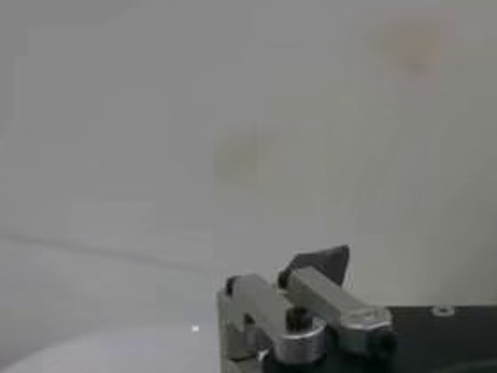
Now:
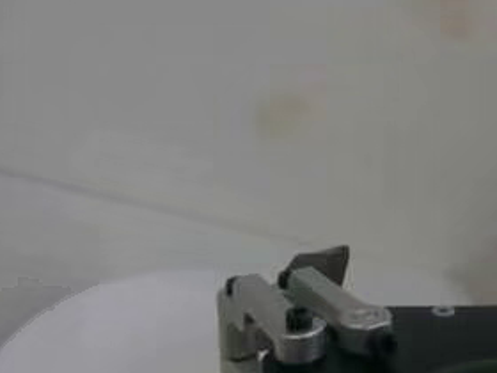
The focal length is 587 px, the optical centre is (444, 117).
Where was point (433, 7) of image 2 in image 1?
[392, 44]
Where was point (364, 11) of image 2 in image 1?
[322, 50]
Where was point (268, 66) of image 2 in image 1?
[227, 110]
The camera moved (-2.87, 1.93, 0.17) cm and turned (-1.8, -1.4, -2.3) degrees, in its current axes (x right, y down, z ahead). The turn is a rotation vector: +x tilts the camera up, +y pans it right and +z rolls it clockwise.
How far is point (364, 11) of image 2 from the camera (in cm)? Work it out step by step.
Match in image 1: (322, 50)
Lens distortion: small
With the camera's turn undone = (322, 50) rotated by (1.8, 1.4, 2.3) degrees = (340, 27)
Shift in x = 340 - 364 = -24 px
Pixels from centre = 340 - 444 = -104 px
Depth = (focal length × move right - pixels from centre × move ahead) / shift = (587 × (-2.87) - (-104) × 0.17) / (-24) = (-1684.69 - (-17.68)) / (-24) = -1667.01 / (-24) = 69.5 cm
